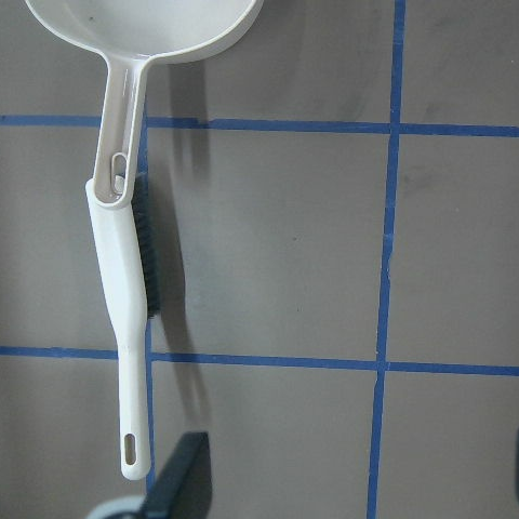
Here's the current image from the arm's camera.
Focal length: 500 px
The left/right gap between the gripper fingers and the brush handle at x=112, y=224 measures 20 cm left.
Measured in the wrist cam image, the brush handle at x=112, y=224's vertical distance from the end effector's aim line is 6 cm up.
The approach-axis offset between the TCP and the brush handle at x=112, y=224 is 30 cm.
